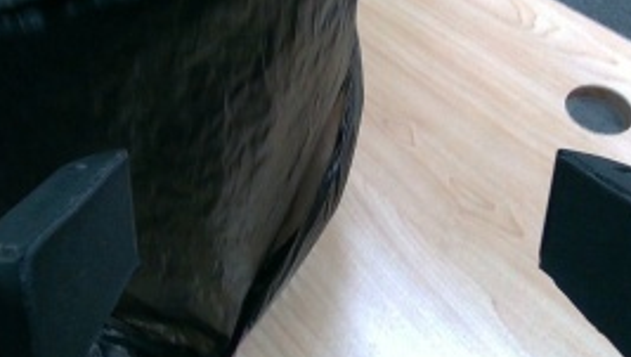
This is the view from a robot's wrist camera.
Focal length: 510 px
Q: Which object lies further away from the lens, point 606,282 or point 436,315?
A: The more distant is point 436,315.
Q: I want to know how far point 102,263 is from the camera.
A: Roughly 3.1 in.
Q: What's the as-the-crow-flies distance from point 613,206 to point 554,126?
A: 14.0 in
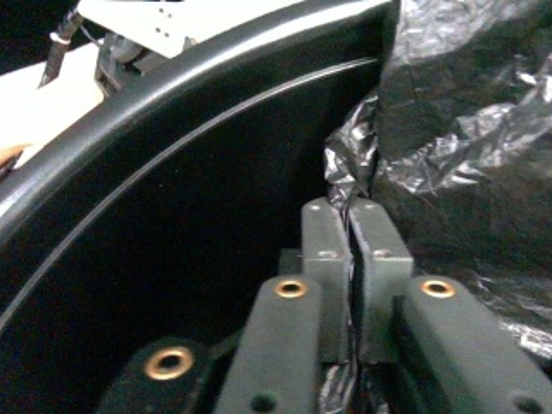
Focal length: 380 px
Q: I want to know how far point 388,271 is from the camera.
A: Roughly 3.0 in.
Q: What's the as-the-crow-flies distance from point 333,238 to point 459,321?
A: 1.4 in
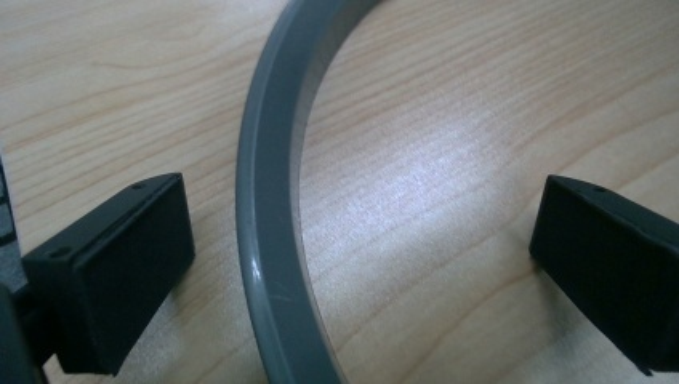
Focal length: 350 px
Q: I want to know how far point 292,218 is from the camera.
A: Roughly 3.2 in.
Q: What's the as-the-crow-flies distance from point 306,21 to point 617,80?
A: 4.3 in
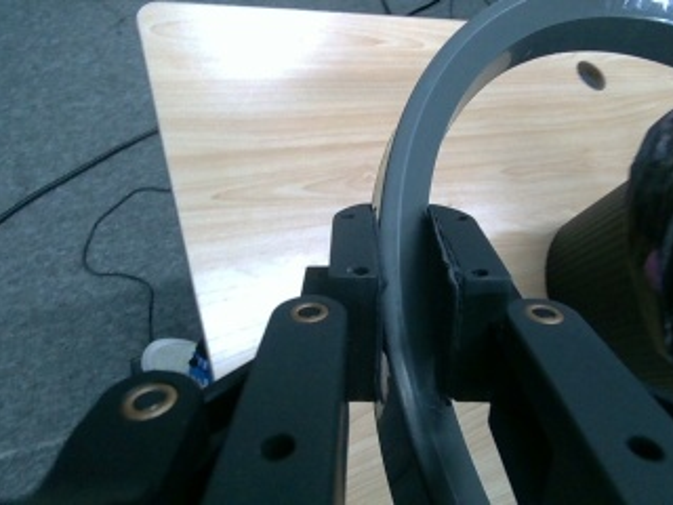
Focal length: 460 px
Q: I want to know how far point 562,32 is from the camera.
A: Roughly 5.5 in.
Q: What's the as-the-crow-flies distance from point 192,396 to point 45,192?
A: 41.5 in
